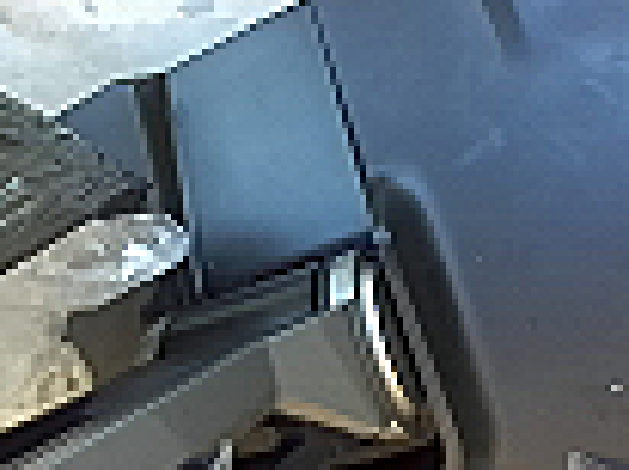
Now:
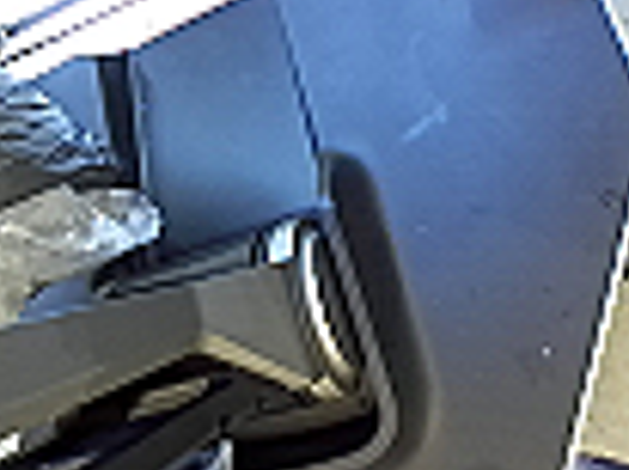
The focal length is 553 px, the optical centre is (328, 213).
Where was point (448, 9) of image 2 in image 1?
[497, 30]
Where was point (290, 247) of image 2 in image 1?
[350, 287]
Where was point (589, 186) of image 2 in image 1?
out of view
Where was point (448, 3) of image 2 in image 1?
[497, 24]
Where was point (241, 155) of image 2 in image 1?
[285, 185]
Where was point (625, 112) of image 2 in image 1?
out of view
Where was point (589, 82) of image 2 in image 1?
out of view
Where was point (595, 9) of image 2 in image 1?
out of view
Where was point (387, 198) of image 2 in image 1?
[441, 228]
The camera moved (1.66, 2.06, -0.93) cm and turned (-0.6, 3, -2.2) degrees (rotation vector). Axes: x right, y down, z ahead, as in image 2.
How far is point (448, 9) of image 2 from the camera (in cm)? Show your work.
Same point in image 1: (497, 30)
Lens distortion: small
With the camera's turn undone = (497, 30) rotated by (0.6, -3, 2.2) degrees = (473, 32)
Parallax in x = 473 − 448 = 25 px
Pixels from centre = 473 − 328 = 145 px
Depth = (focal length × move right − pixels from centre × move ahead) / parallax = (553 × 1.66 − 145 × (-0.93)) / 25 = (917.98 − (-134.85)) / 25 = 1052.83 / 25 = 42.1 cm
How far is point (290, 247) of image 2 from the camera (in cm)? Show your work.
Same point in image 1: (350, 287)
Lens distortion: small
With the camera's turn undone = (350, 287) rotated by (0.6, -3, 2.2) degrees = (318, 281)
Parallax in y = 281 − 247 = 34 px
Pixels from centre = 281 − 213 = 68 px
Depth = (focal length × move down − pixels from centre × move ahead) / parallax = (553 × 2.06 − 68 × (-0.93)) / 34 = (1139.18 − (-63.24)) / 34 = 1202.42 / 34 = 35.4 cm
